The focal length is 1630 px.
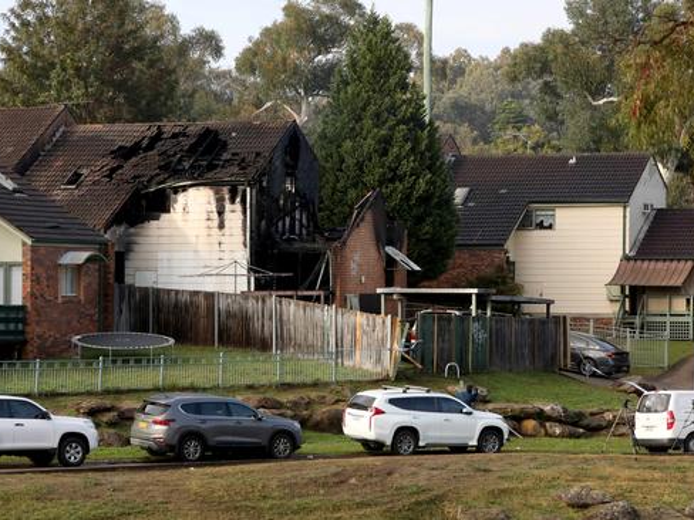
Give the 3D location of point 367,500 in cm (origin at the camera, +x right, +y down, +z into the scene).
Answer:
(38, 441, 2988)

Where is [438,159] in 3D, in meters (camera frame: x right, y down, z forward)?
(3.76, -4.11, 66.99)

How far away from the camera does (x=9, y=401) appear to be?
3307 centimetres

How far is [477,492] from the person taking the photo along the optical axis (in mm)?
31098

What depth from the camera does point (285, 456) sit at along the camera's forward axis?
1435 inches

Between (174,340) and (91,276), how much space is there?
410 cm

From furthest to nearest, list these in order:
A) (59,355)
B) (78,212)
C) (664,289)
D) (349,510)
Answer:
1. (664,289)
2. (78,212)
3. (59,355)
4. (349,510)

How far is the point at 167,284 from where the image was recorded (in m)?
59.3

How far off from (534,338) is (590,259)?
804 inches

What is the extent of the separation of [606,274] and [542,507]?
46.4 metres

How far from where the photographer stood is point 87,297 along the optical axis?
49.7 meters

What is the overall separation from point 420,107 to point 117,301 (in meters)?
17.4

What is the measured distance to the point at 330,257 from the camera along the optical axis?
59185mm

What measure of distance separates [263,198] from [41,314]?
13.6 meters

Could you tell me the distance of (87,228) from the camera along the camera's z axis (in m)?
51.2

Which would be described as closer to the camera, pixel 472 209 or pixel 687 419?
pixel 687 419

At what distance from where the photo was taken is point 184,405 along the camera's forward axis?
35269 mm

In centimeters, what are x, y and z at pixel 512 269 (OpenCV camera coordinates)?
(772, 43, 7623)

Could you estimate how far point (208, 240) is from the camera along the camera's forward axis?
193 ft

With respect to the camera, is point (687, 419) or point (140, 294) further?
point (140, 294)

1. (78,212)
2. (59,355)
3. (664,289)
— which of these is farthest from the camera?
(664,289)

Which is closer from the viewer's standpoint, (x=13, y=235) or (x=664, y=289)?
(x=13, y=235)

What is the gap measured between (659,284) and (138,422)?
4217 cm
